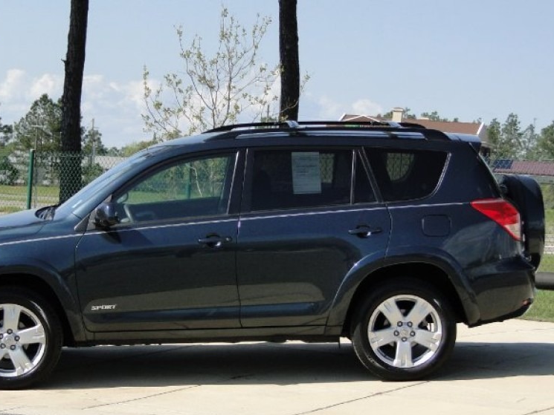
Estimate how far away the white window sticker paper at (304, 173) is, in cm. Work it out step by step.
Edge pixels: (306, 152), (306, 194)
True size ≈ 33.2 cm
Size in the image = 194 - 152 = 42 px
Focal length ≈ 1120 px
Distance from the camera = focal length · true size / size in the image = 1120 · 33.2 / 42 = 885.3 cm
